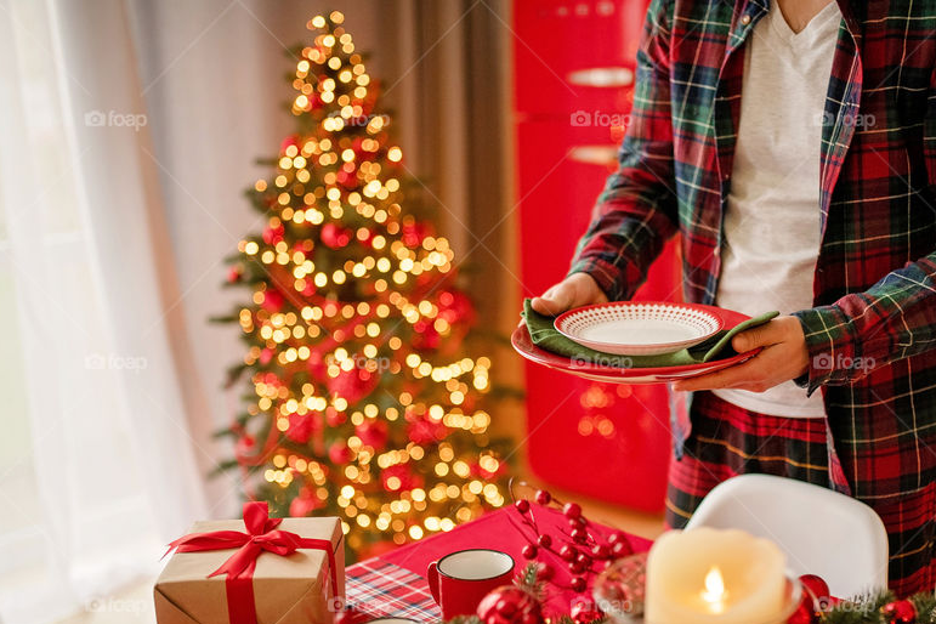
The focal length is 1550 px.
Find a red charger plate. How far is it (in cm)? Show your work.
Location: (617, 362)
Edge pixels: (517, 352), (758, 350)
Size in the image = √((758 − 517)² + (352 − 350)²) = 241 px
Real size ≈ 27.1 cm
Distance from the camera = focal length × real size ÷ size in the image = 1550 × 27.1 ÷ 241 = 174.3 cm
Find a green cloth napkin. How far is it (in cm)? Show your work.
Location: (601, 358)
Edge pixels: (531, 339), (771, 319)
Size in the image = √((771 − 531)² + (339 − 319)²) = 241 px
Real size ≈ 27.7 cm
Distance from the camera = focal length × real size ÷ size in the image = 1550 × 27.7 ÷ 241 = 178.2 cm
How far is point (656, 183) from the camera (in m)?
2.220
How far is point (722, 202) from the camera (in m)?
2.073
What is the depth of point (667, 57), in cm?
212.7
